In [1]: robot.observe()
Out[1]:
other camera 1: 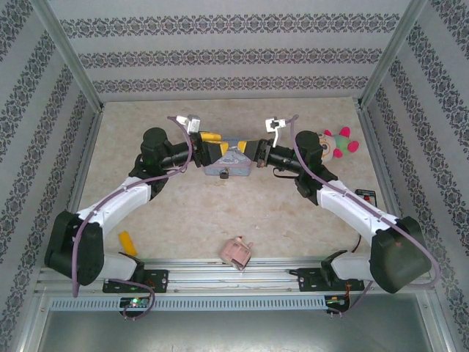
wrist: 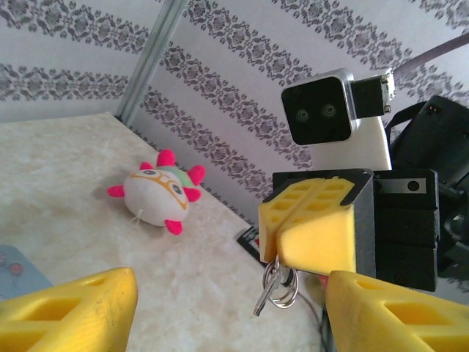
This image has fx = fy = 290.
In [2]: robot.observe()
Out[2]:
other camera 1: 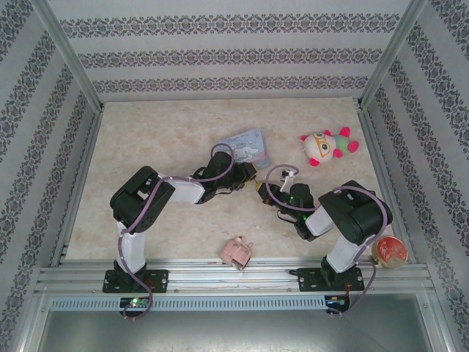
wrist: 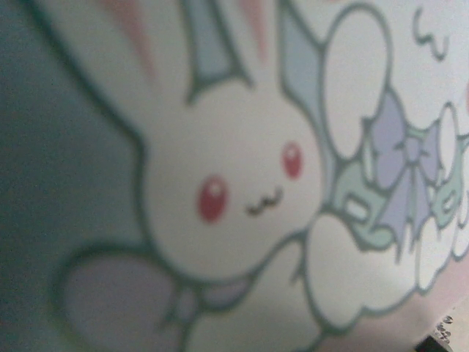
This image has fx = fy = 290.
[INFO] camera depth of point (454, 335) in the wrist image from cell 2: 48.2 cm
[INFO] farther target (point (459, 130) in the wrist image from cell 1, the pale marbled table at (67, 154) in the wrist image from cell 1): The pale marbled table at (67, 154) in the wrist image from cell 1
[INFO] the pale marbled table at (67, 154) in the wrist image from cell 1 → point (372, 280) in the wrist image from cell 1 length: 59.5 cm
